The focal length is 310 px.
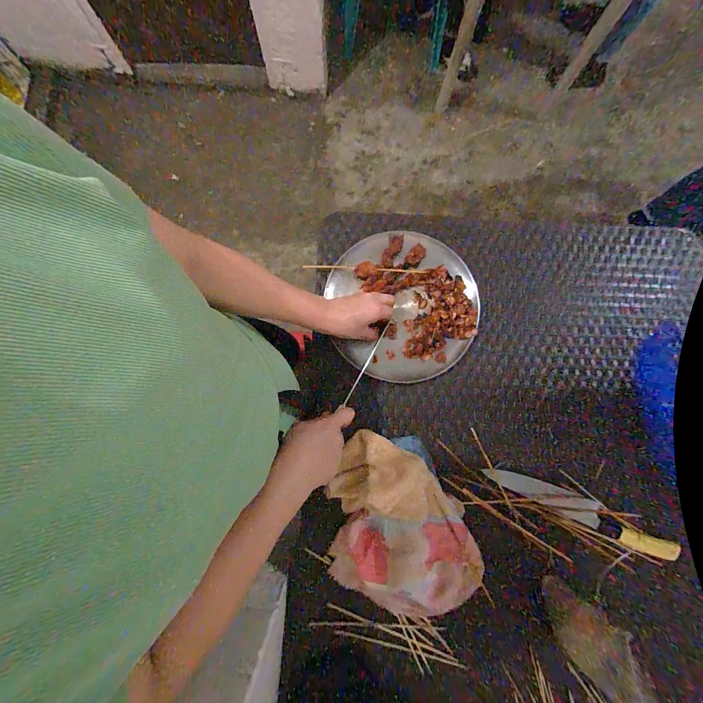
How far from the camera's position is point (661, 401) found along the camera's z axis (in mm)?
536

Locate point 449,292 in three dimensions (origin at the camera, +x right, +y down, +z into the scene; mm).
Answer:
(174, -105, 559)

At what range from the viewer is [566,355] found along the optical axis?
57.2cm

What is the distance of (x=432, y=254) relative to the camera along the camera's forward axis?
572 millimetres

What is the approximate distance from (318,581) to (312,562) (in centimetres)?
3.2

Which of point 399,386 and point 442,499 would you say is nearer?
point 442,499

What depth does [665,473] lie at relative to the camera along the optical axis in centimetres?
51.3

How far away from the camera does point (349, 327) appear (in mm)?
481

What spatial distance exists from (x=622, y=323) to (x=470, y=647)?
602 millimetres

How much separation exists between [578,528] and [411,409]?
1.067 feet

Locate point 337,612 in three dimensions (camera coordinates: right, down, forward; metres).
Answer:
(-0.022, 0.407, 0.489)

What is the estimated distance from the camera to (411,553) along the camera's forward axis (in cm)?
46.9

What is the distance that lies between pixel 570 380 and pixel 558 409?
59mm

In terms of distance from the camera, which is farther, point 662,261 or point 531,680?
point 662,261

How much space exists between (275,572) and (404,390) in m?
0.358

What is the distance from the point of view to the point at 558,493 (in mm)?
515

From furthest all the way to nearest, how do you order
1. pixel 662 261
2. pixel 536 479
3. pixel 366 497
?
pixel 662 261
pixel 536 479
pixel 366 497

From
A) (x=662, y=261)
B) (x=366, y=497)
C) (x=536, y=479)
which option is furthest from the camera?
(x=662, y=261)

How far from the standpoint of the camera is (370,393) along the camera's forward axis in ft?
1.776

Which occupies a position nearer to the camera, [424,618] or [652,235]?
[424,618]

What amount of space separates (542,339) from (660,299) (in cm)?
22.7

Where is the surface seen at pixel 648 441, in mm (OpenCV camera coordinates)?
(494, 150, 522)

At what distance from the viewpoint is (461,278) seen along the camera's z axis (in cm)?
56.4
